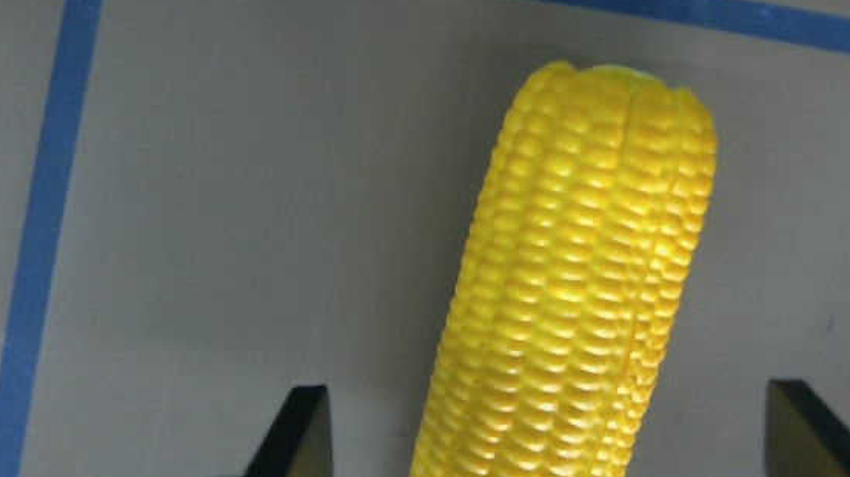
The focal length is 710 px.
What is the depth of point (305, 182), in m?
0.190
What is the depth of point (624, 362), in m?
0.148
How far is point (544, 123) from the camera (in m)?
0.154
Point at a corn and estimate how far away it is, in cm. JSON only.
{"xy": [596, 188], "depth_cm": 14.7}
